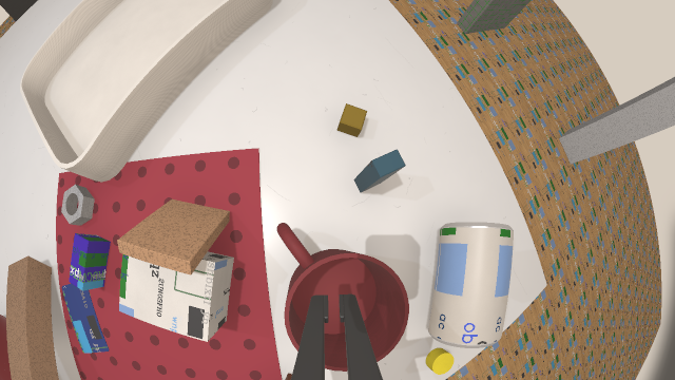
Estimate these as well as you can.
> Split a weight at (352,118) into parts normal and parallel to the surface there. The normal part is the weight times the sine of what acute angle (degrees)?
89°
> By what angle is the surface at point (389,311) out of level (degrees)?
90°
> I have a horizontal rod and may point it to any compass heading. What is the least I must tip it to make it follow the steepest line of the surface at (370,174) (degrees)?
90°
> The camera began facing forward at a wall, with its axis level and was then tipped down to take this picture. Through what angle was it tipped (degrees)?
77°
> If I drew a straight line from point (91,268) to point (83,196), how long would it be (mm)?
77 millimetres
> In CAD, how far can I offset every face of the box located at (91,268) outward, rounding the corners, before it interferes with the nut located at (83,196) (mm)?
21 millimetres
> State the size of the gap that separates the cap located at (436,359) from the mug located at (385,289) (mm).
85 millimetres
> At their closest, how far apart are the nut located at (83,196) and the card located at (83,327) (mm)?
62 millimetres
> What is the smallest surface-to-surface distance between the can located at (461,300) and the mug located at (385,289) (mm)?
46 millimetres
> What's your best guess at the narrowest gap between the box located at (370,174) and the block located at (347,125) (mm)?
38 millimetres
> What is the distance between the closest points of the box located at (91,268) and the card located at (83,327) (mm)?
10 millimetres
